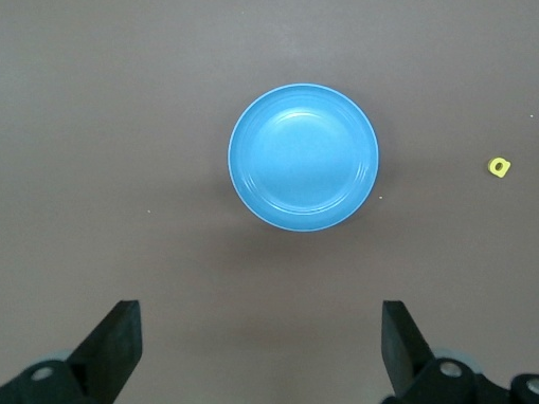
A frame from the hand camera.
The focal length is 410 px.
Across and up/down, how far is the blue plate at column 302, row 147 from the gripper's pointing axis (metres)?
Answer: right: 0.03 metres, up: 0.04 metres
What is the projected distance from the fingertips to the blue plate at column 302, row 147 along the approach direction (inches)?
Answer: about 16 inches
